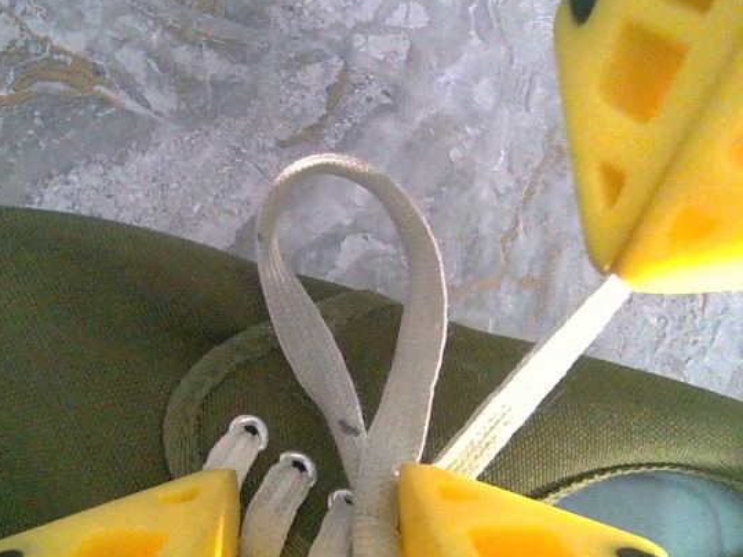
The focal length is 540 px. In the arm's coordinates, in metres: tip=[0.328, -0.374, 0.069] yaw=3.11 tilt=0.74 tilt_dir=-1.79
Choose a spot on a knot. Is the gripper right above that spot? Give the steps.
Knot: at (374, 535)
Going straight down, the gripper lands at: (313, 496)
Offset right in the picture ≈ 0.008 m
Offset up in the picture ≈ -0.005 m
Picture right, in the arm's axes = (cos(yaw), sin(yaw)) = (cos(3.11), sin(3.11)) = (-1.000, 0.032)
Picture up, in the arm's axes = (-sin(yaw), cos(yaw)) = (-0.032, -1.000)
Move = offset right × picture right + offset up × picture up = 0.008 × (-1.000, 0.032) + (-0.005) × (-0.032, -1.000) = (-0.008, 0.005) m
Goal = tip + move = (0.328, -0.374) + (-0.008, 0.005) = (0.320, -0.369) m
Distance to move = √((-0.008)² + 0.005²) = 0.009 m
Lined up (within 0.02 m)? 0.009 < 0.02, so yes
